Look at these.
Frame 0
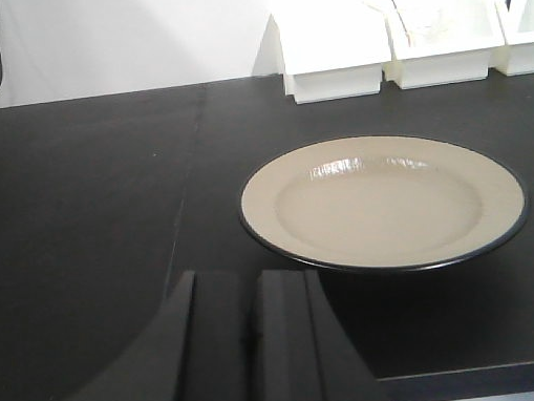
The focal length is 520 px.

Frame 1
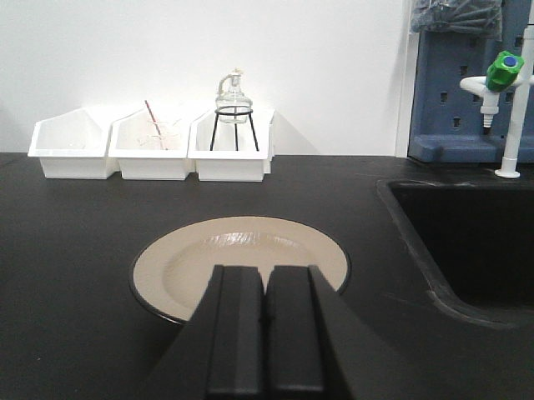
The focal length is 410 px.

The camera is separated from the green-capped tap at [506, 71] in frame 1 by 0.592 meters.
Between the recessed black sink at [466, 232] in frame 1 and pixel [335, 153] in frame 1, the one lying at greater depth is pixel [335, 153] in frame 1.
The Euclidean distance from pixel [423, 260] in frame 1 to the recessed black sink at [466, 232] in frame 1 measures 0.291 meters.
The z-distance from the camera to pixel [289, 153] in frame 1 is 1.002 meters.
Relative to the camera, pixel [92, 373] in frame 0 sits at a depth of 0.347 meters.
